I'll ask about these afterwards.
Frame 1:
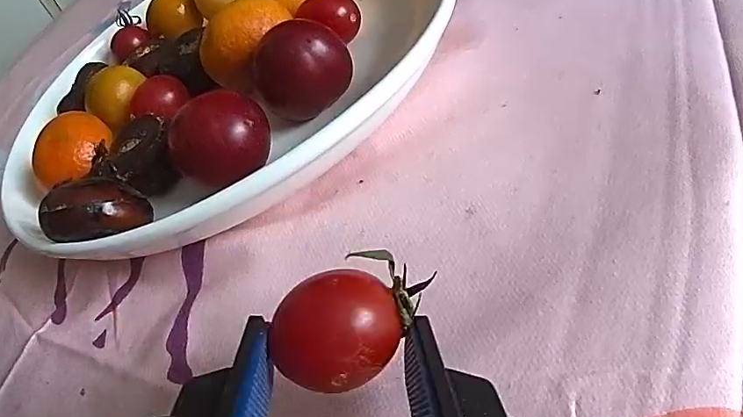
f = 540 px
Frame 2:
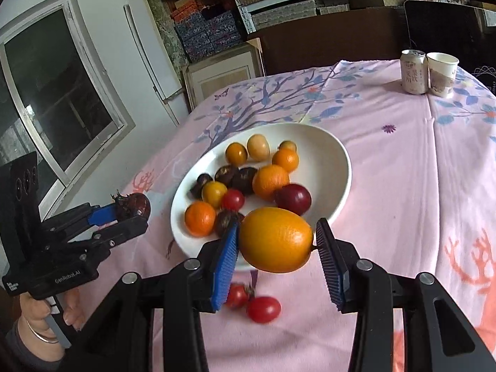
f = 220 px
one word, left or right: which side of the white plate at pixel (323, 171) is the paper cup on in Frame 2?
Right
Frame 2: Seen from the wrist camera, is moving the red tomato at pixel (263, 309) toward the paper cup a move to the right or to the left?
Right
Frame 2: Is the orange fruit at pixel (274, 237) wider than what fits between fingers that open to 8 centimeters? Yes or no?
No
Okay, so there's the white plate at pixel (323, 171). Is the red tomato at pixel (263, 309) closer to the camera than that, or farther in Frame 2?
Closer
